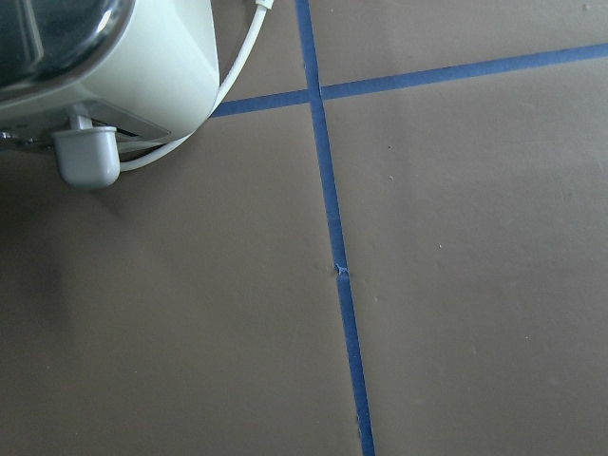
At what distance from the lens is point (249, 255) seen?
33.7cm

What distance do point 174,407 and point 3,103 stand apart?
10.32 inches

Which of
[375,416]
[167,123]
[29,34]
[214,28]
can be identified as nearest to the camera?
[29,34]

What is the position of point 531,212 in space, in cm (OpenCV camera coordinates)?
(17.2, -1.4, 33.4)

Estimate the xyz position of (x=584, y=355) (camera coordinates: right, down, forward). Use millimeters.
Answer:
(218, 97, 342)

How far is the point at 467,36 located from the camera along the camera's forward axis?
1.066 ft

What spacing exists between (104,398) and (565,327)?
0.363 metres

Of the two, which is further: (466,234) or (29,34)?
(466,234)

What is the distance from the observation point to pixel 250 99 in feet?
1.078

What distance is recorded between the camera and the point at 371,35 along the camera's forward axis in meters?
0.325

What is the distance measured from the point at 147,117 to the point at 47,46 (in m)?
0.081

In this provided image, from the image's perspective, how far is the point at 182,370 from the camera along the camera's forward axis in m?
0.344

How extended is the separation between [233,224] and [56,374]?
0.182 meters

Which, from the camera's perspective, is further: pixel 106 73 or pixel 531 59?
pixel 531 59

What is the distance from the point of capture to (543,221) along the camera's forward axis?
335mm

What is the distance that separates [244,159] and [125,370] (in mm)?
188

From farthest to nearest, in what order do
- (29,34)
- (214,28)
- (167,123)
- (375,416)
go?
1. (375,416)
2. (214,28)
3. (167,123)
4. (29,34)

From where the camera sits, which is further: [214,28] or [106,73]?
[214,28]

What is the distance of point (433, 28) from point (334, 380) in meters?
0.276

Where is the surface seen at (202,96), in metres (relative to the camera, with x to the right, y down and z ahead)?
(-0.063, -0.084, 0.276)

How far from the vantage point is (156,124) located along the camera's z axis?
0.825 ft

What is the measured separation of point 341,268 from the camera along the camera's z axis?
1.109ft

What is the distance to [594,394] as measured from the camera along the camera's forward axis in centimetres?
34.4
